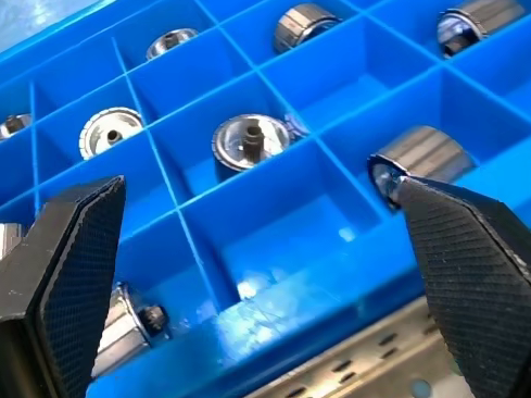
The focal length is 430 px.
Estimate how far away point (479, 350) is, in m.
0.073
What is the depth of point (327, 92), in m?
0.210
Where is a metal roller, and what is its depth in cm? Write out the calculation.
Position in the image: (422, 152)
Opposite edges: (378, 189), (454, 140)
Apparent size = √((454 − 378)² + (189 − 140)²) = 90 px
Physical size ≈ 3.1 cm
Distance from the camera = focal length × physical size ÷ apparent size = 430 × 3.1 ÷ 90 = 14.8 cm
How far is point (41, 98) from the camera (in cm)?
25.1
